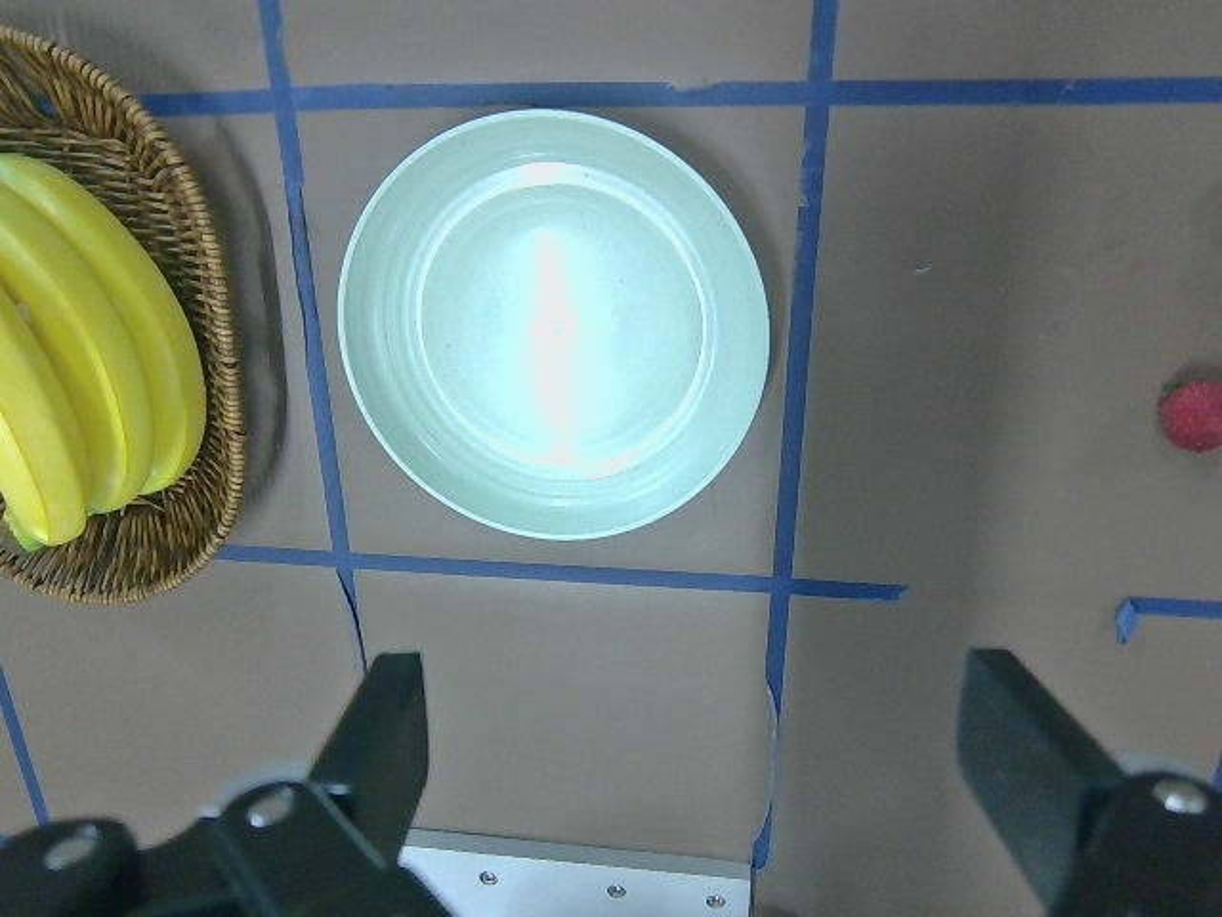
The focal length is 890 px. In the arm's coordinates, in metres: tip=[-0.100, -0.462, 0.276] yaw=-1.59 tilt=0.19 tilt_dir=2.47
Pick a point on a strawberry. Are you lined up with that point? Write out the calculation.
Strawberry: at (1190, 409)
Where the gripper would land: (728, 342)
Offset right in the picture ~ 0.198 m
Offset up in the picture ~ -0.025 m
Picture right, in the arm's axes = (cos(yaw), sin(yaw)) = (cos(-1.59), sin(-1.59)) = (-0.019, -1.000)
Picture up, in the arm's axes = (-sin(yaw), cos(yaw)) = (1.000, -0.019)
Move = offset right * picture right + offset up * picture up = 0.198 * (-0.019, -1.000) + (-0.025) * (1.000, -0.019) = (-0.029, -0.198) m
New position = tip + move = (-0.100, -0.462) + (-0.029, -0.198) = (-0.129, -0.660) m
Length of the move = sqrt((-0.029)**2 + (-0.198)**2) = 0.200 m
Lined up (within 0.02 m)? 0.200 >= 0.02, so no
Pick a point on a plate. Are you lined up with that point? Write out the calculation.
Plate: at (554, 306)
Where the gripper would land: (728, 342)
Offset right in the picture ~ -0.080 m
Offset up in the picture ~ 0.014 m
Picture right, in the arm's axes = (cos(yaw), sin(yaw)) = (cos(-1.59), sin(-1.59)) = (-0.019, -1.000)
Picture up, in the arm's axes = (-sin(yaw), cos(yaw)) = (1.000, -0.019)
Move = offset right * picture right + offset up * picture up = -0.080 * (-0.019, -1.000) + 0.014 * (1.000, -0.019) = (0.016, 0.080) m
New position = tip + move = (-0.100, -0.462) + (0.016, 0.080) = (-0.084, -0.382) m
Length of the move = sqrt(0.016**2 + 0.080**2) = 0.082 m
Lined up (within 0.02 m)? 0.082 >= 0.02, so no
